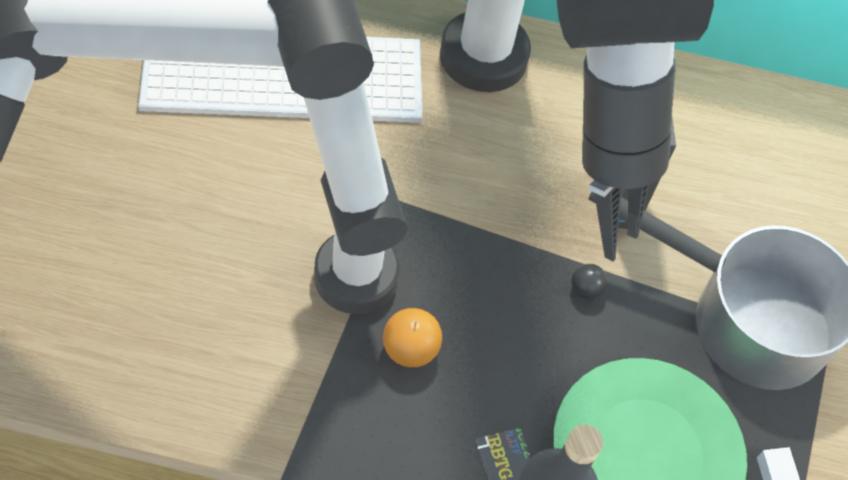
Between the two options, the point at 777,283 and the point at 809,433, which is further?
the point at 777,283

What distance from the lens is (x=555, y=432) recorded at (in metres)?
1.379

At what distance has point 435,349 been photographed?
1.387 meters

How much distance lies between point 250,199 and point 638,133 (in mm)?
628

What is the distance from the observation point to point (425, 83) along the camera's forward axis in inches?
64.28

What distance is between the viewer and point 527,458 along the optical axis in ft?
4.512

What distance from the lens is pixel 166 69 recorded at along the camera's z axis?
158.0 cm

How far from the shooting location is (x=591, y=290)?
1.458 m

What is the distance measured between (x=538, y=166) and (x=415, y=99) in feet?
0.594

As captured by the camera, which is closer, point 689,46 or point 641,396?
point 641,396

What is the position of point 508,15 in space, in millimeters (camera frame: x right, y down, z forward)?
(105, -280, 1543)

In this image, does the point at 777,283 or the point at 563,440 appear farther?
the point at 777,283

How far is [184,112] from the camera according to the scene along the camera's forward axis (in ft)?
5.138

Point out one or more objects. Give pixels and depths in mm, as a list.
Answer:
- ball (589,281): 1456 mm

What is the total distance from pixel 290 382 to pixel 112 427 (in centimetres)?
19.9

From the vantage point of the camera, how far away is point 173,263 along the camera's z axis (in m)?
1.457

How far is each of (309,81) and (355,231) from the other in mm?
272

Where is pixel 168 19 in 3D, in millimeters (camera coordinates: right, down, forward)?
(-228, -197, 1107)
